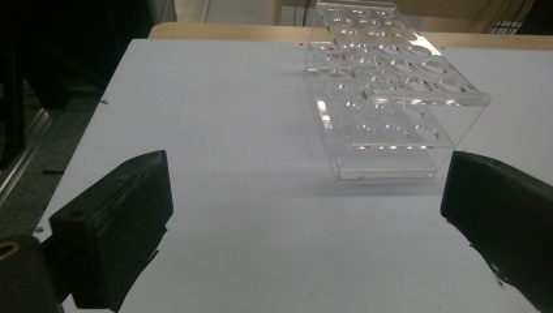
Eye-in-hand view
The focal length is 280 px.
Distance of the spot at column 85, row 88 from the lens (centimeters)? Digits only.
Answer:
124.4
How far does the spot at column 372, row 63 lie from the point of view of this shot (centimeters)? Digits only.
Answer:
19.5
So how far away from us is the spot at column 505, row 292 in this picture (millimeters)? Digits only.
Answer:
162
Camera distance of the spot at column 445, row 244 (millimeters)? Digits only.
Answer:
180
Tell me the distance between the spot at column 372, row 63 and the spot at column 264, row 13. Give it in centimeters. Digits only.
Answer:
224.7
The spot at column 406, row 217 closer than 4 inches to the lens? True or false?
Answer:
False
